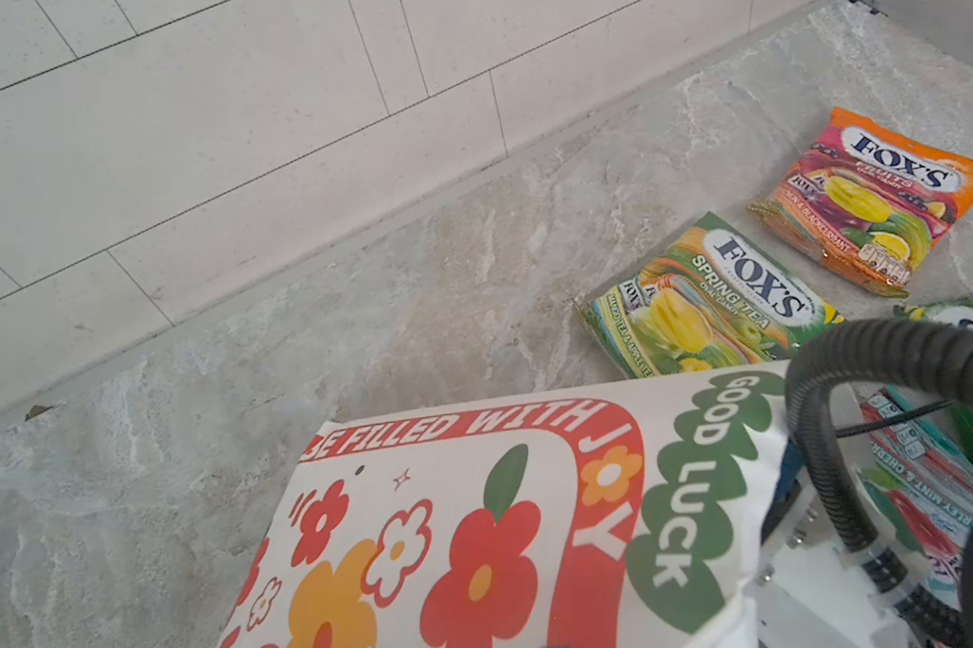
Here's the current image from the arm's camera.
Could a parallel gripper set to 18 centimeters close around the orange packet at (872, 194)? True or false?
True
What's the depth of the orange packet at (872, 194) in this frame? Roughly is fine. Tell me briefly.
48 centimeters.
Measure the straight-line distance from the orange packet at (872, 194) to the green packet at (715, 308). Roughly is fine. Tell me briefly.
16 centimeters
